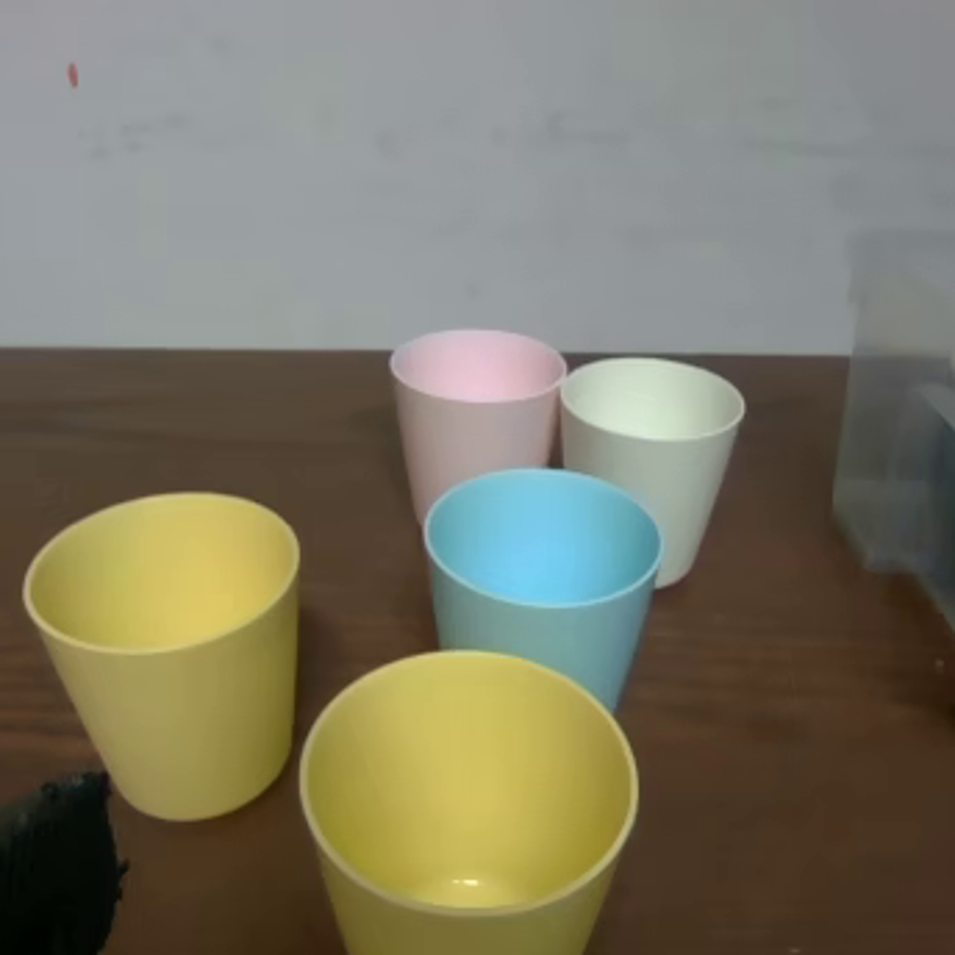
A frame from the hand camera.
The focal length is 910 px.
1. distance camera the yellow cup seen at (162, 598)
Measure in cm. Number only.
29.4
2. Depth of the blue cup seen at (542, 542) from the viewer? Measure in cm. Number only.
32.2
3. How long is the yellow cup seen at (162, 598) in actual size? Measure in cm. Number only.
10.0
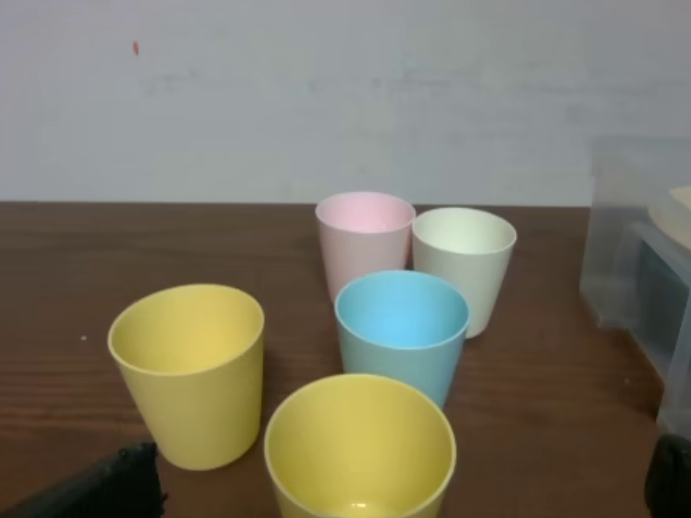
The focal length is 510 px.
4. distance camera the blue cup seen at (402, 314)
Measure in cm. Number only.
32.2
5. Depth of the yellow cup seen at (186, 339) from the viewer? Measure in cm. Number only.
29.3
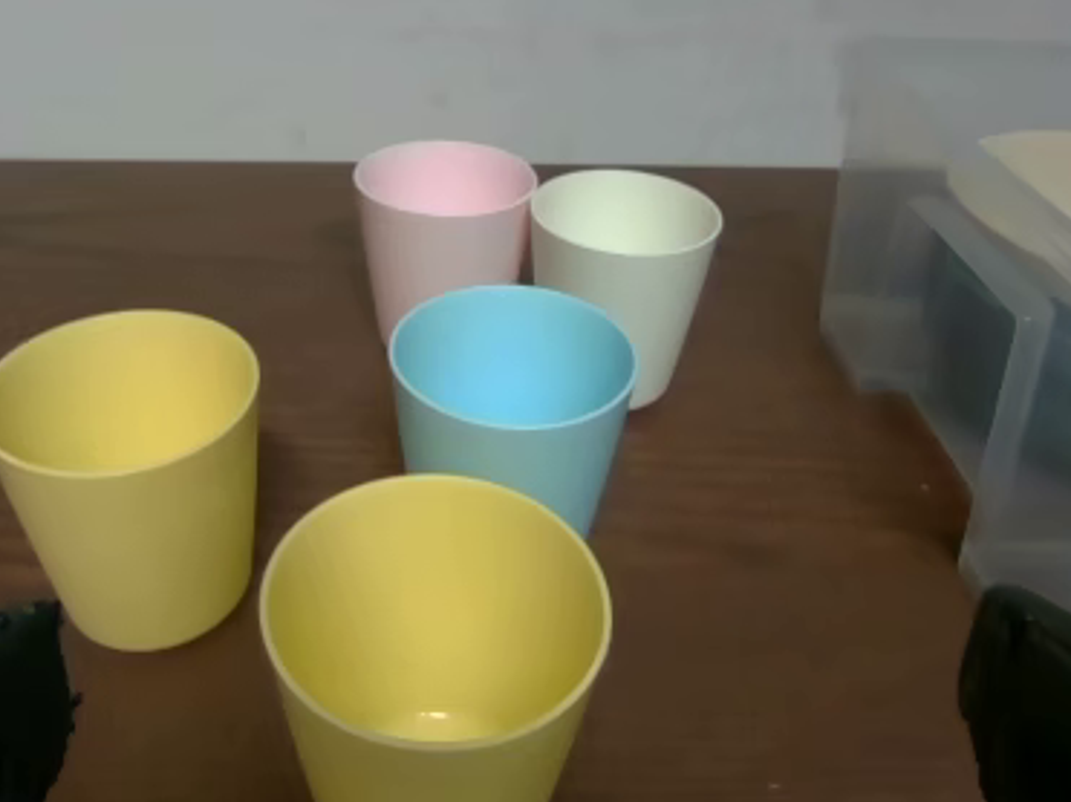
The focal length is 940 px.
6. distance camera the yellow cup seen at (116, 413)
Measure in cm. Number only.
29.3
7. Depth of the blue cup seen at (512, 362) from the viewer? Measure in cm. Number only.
32.2
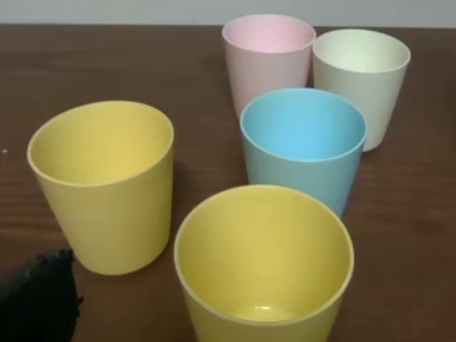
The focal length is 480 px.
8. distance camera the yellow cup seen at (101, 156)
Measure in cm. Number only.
29.3
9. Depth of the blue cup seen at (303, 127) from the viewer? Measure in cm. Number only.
32.2
